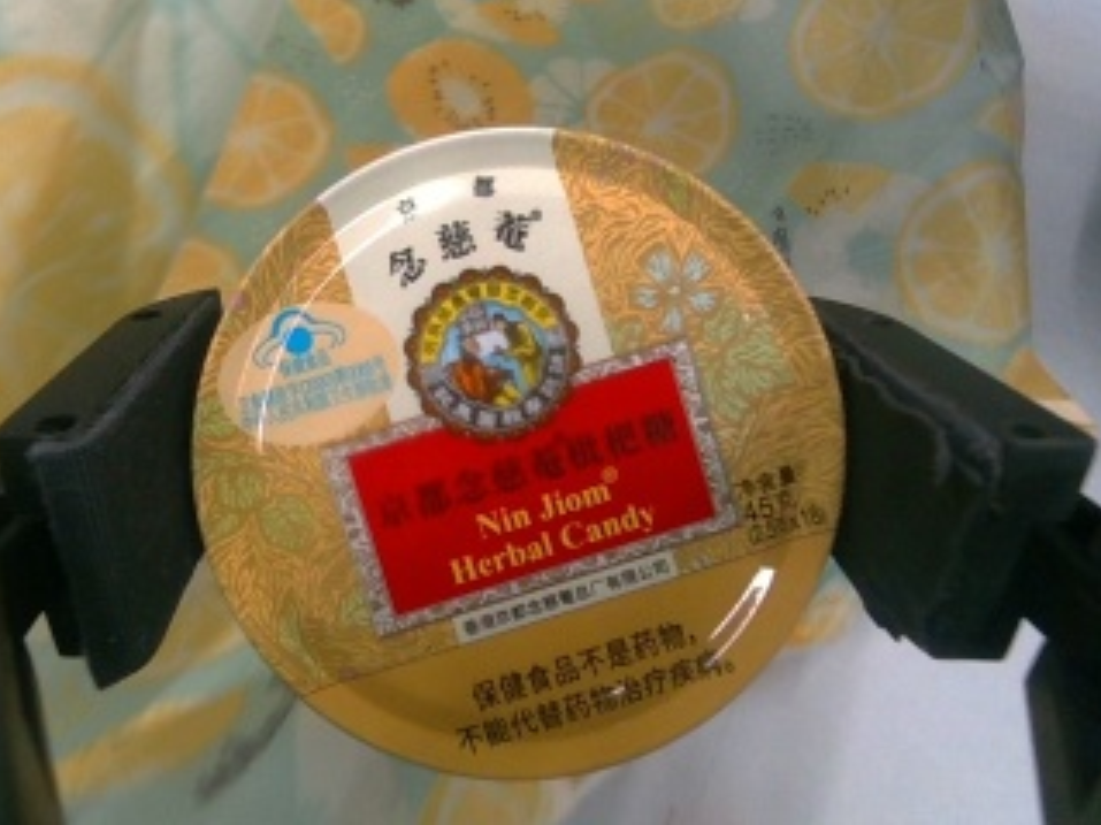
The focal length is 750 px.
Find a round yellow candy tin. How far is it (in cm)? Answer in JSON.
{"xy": [519, 433], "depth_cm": 7.1}
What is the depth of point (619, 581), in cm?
7.2
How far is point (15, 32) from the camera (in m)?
0.23
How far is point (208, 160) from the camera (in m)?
0.22
